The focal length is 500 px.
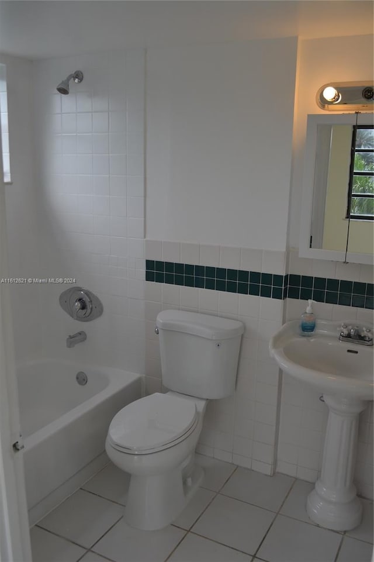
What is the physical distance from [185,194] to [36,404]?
161 centimetres

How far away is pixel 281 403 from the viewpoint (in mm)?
2652

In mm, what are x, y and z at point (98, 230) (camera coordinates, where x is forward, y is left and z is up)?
(2934, 515, 296)

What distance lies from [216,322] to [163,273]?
0.43 meters

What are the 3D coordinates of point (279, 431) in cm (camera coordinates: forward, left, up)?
(269, -49, -80)

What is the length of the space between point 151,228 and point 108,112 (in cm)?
67

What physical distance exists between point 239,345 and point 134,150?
1185mm

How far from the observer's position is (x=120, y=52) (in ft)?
8.69

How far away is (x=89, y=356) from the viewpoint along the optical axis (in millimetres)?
3148

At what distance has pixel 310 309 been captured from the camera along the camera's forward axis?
240 centimetres

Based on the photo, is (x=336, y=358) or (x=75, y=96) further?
(x=75, y=96)

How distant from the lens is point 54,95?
9.50 ft

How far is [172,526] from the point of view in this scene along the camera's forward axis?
2.33 meters

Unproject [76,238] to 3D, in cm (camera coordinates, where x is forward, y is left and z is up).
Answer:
(302, 66, 26)

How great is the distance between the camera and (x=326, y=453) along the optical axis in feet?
7.77

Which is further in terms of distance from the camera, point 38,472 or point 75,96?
point 75,96

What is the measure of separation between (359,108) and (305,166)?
1.08 feet

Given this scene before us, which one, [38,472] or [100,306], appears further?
[100,306]

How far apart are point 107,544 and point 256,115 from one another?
2.07 metres

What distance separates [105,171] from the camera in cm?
283

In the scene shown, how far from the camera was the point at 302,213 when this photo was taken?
2342mm
